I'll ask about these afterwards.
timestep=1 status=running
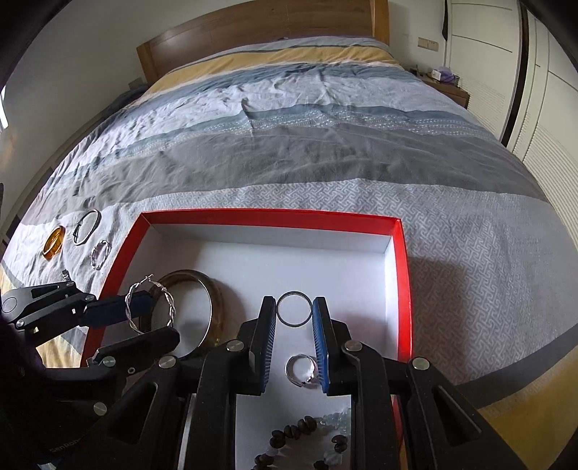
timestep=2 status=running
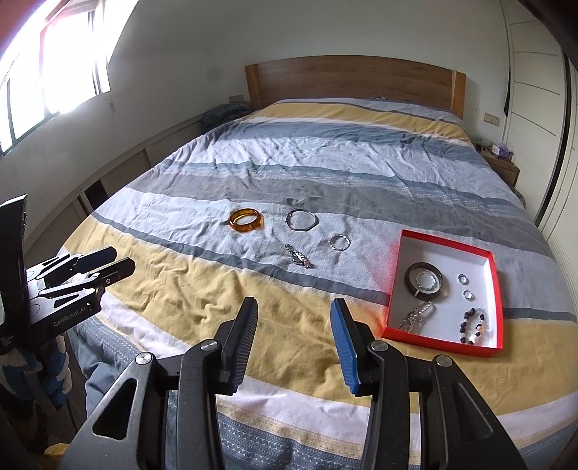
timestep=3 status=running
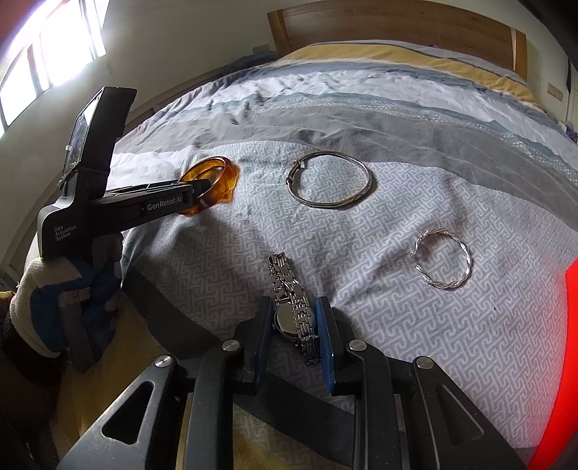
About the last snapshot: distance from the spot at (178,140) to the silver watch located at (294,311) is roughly 40.1 centimetres
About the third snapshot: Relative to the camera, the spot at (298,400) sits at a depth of 8.2 centimetres.
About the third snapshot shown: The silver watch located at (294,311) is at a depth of 10.7 centimetres.
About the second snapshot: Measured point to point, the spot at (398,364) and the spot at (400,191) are 58.3 centimetres apart.
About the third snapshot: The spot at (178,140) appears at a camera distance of 34.7 centimetres.
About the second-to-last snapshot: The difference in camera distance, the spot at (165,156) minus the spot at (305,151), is 71.2 centimetres.
